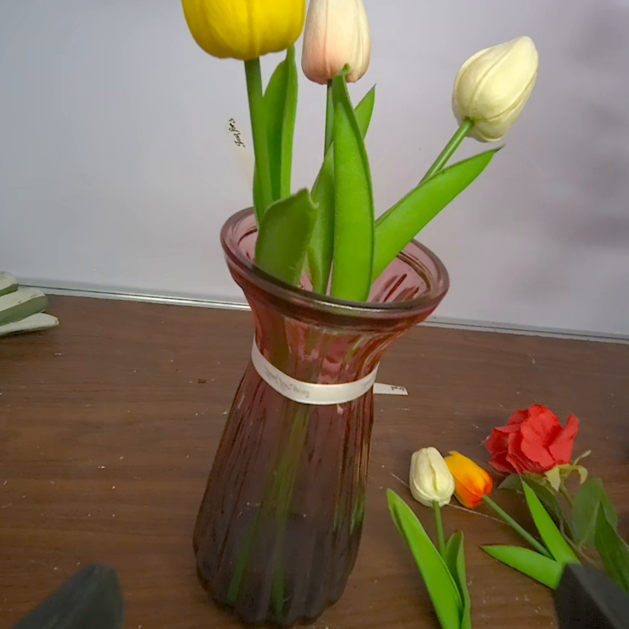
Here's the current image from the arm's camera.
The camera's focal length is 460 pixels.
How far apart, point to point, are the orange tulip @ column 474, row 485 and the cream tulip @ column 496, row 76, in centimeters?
Around 29.1 centimeters.
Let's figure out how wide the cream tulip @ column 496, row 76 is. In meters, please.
Close to 0.033 meters.
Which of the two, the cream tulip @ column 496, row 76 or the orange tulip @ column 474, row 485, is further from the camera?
The orange tulip is further.
